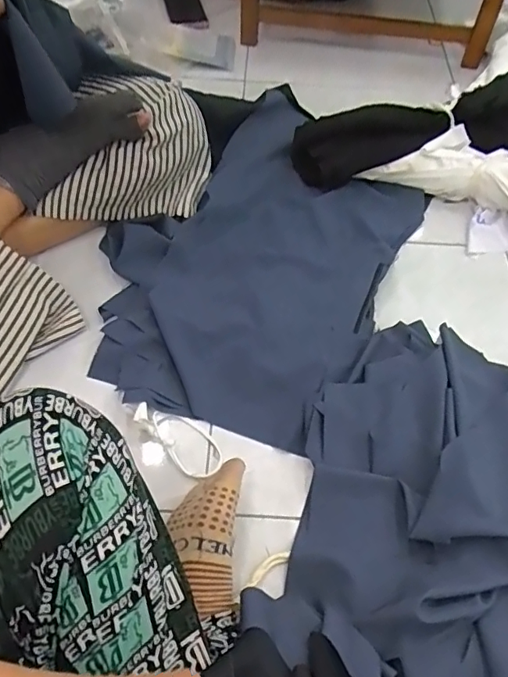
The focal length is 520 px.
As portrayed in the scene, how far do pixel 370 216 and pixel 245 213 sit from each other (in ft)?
0.588

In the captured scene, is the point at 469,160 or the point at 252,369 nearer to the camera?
the point at 252,369

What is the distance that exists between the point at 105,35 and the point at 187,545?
0.970 m

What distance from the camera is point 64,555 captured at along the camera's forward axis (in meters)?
0.344

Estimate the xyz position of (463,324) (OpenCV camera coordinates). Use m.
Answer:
(0.274, -0.018, 0.681)

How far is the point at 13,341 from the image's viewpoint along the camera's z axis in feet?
1.995

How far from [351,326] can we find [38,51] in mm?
578

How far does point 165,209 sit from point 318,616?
0.560 meters

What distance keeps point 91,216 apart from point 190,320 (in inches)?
8.49

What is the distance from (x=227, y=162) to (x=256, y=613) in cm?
61.5

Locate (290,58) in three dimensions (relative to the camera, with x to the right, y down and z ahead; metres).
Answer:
(0.077, -0.594, 1.107)

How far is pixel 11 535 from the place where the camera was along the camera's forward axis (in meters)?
0.332

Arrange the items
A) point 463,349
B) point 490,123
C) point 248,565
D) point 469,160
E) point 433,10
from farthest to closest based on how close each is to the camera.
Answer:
point 433,10 → point 490,123 → point 469,160 → point 463,349 → point 248,565

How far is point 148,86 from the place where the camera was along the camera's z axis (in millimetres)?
707

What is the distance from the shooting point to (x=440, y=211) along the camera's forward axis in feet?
2.604

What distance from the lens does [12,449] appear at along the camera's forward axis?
0.358 m

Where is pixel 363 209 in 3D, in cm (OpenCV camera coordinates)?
(15.7, -18.5, 74.7)

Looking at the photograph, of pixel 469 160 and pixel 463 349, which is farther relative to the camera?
pixel 469 160

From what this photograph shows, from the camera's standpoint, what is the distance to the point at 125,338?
629mm

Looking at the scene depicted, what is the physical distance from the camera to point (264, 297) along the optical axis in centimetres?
65.7

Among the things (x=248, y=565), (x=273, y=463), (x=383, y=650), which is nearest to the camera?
(x=383, y=650)

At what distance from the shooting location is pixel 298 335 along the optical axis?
0.628 meters
